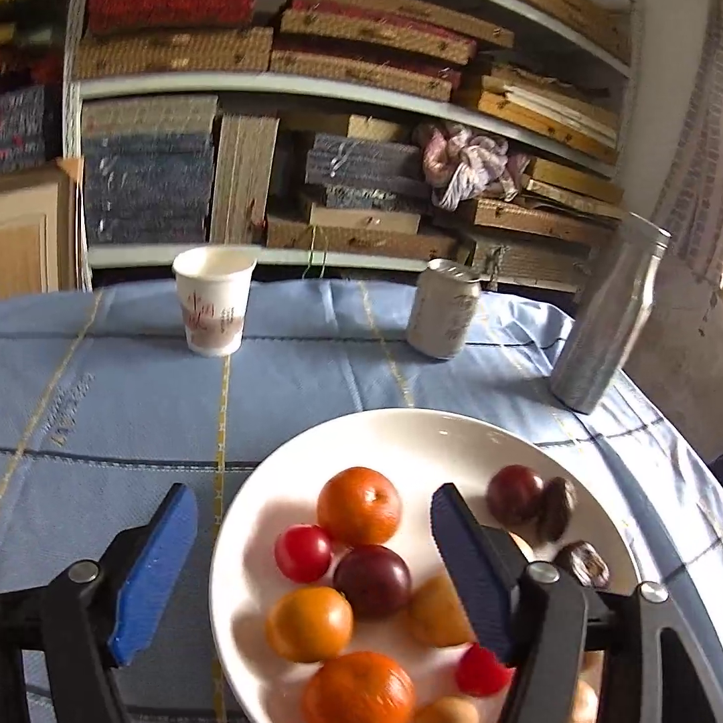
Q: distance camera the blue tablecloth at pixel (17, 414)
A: 27.1 centimetres.
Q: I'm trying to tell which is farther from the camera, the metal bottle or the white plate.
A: The metal bottle.
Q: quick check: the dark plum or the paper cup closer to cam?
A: The dark plum.
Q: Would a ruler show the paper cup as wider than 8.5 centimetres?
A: No.
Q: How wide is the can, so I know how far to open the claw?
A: 6.0 centimetres.
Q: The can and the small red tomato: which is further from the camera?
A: The can.
